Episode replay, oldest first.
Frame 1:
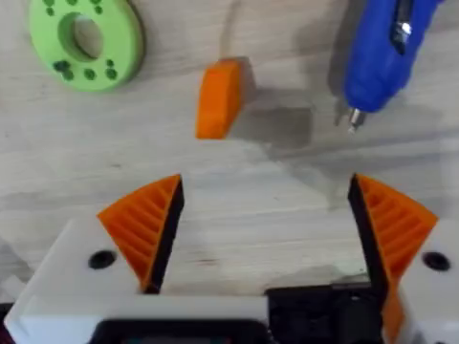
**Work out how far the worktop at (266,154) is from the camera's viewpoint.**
~325 millimeters

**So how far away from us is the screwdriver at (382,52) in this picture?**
~231 millimeters

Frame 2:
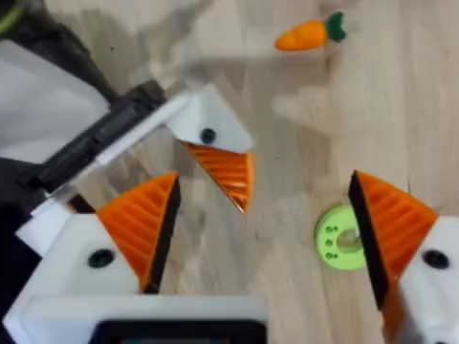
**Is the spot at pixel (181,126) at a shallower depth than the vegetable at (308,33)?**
Yep

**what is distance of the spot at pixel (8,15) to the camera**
~116 millimeters

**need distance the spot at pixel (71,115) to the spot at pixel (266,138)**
~256 millimeters

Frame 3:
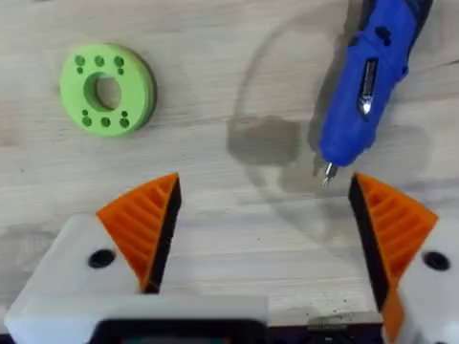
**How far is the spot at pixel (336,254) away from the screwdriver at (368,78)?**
~190 millimeters

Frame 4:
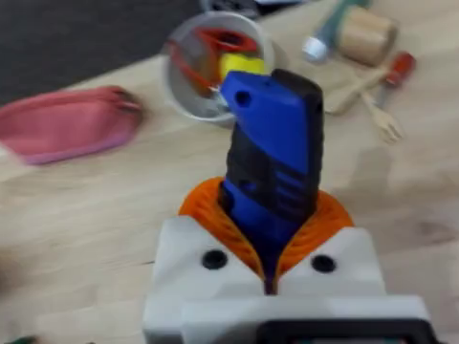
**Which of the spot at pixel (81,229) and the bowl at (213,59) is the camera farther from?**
The spot at pixel (81,229)

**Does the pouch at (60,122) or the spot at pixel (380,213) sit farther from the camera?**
The pouch at (60,122)

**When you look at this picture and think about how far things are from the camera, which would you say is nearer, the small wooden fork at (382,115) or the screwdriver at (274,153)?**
The screwdriver

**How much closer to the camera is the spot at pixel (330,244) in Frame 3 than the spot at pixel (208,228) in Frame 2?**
91 millimeters

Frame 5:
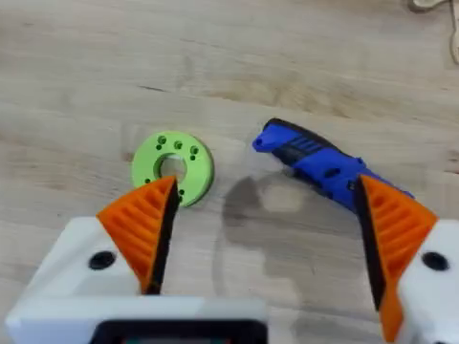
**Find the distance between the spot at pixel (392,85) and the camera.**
~394 millimeters

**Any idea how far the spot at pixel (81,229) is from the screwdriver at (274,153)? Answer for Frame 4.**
~477 millimeters

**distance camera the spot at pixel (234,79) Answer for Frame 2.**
~403 millimeters

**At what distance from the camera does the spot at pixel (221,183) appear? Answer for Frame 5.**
~409 millimeters

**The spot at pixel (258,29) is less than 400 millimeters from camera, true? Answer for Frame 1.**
Yep

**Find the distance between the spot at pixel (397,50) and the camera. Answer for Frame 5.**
~396 millimeters

